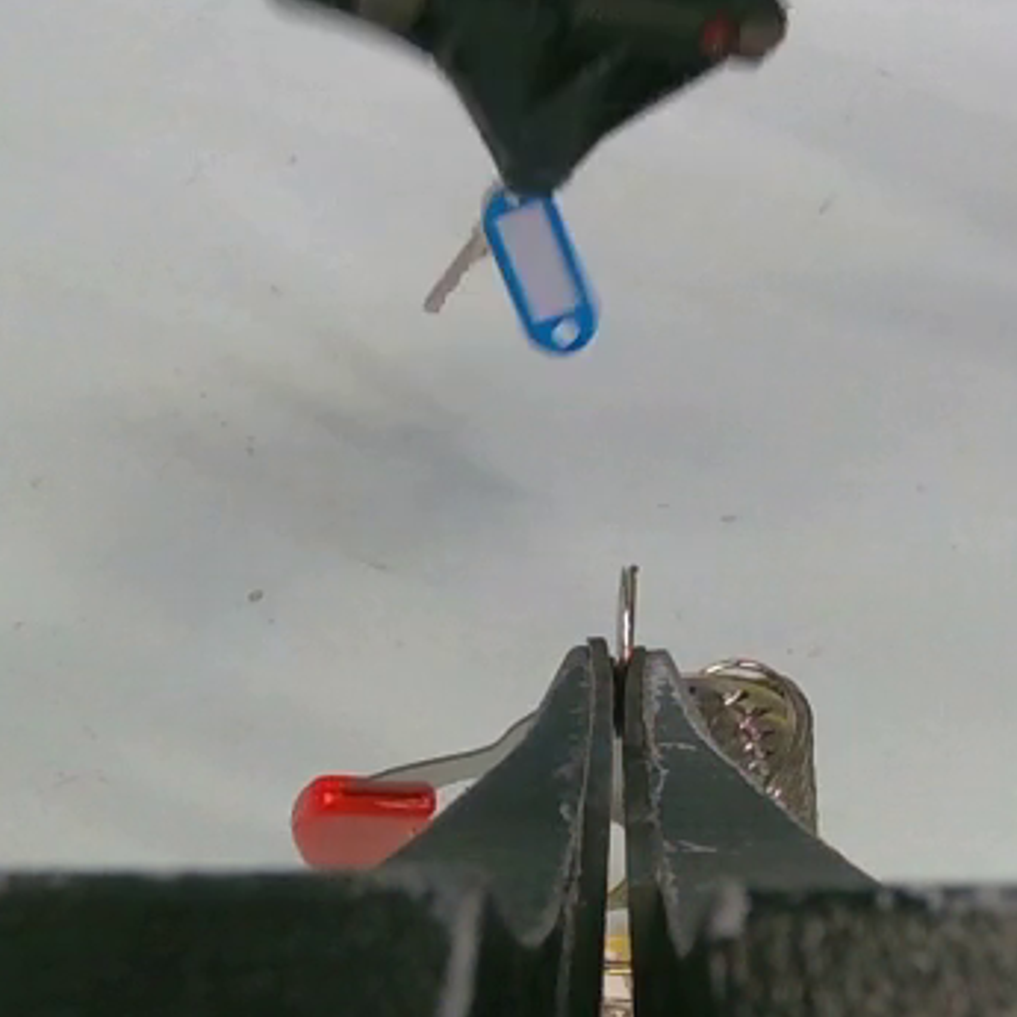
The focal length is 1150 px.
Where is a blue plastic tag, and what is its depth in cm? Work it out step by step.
Pixel: (526, 234)
Endpoints: (504, 284), (577, 253)
Span in pixels = √((577 - 504)² + (284 - 253)²) = 79 px
True span ≈ 2.2 cm
Depth = focal length × true span / span in pixels = 1150 × 2.2 / 79 = 32.0 cm
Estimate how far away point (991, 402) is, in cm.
39.7
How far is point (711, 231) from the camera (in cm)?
44.3
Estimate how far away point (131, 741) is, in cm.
30.8
